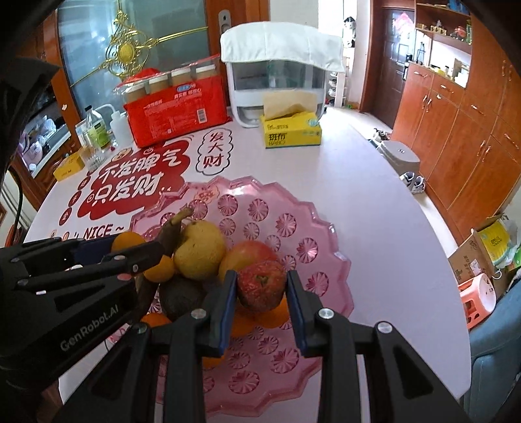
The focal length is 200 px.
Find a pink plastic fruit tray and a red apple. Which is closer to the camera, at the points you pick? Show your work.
Pink plastic fruit tray: pixel (263, 369), depth ≈ 14.8 cm
Red apple: pixel (261, 282), depth ≈ 10.4 cm
Depths: 10.4 < 14.8
Closer to the camera: red apple
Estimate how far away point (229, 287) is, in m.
0.102
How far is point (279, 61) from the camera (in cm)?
36.1
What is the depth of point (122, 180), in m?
0.402
